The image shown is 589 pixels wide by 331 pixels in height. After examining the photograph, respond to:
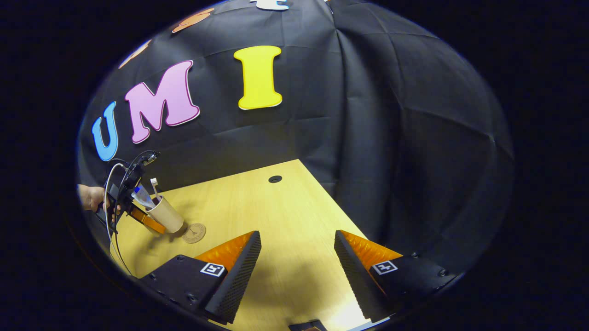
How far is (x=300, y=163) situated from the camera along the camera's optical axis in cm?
66.6

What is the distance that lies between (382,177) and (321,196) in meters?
0.29

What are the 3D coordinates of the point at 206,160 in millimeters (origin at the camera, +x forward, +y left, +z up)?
(566, 385, 48)

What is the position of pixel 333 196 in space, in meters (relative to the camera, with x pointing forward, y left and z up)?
(0.769, -0.210, -0.163)

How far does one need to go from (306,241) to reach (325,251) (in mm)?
52

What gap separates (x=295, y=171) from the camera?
60.7cm

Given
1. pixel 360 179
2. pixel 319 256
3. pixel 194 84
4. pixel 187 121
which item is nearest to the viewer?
pixel 319 256

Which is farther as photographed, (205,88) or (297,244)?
(205,88)

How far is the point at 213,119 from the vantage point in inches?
18.73

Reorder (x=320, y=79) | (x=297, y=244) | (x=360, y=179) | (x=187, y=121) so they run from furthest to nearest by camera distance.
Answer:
(x=360, y=179) > (x=320, y=79) > (x=187, y=121) > (x=297, y=244)

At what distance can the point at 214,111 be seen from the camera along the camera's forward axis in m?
0.46

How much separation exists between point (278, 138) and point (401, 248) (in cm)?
80.1

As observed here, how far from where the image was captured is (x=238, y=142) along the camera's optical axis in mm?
573

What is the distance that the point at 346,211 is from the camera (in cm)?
71.5

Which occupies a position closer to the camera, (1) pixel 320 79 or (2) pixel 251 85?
(2) pixel 251 85

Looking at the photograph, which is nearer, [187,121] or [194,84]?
[194,84]

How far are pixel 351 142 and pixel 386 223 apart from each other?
1.495 ft

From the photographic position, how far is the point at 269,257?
0.26 m

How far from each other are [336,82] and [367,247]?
0.65m

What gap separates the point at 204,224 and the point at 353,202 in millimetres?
639

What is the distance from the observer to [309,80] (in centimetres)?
49.3

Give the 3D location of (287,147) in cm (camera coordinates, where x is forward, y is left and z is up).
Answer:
(66.3, 3.4, 11.3)

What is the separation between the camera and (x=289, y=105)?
0.54 meters
